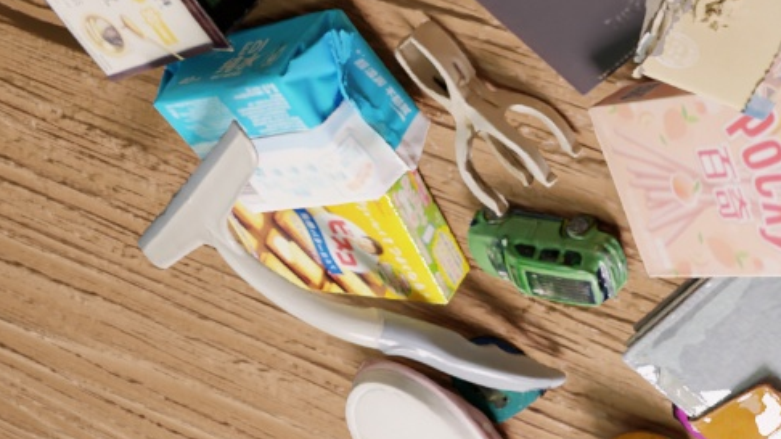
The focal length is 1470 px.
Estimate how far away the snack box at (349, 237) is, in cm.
84.7
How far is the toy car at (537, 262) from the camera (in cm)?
77.1
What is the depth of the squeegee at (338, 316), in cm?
81.4
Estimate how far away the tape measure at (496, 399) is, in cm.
88.4
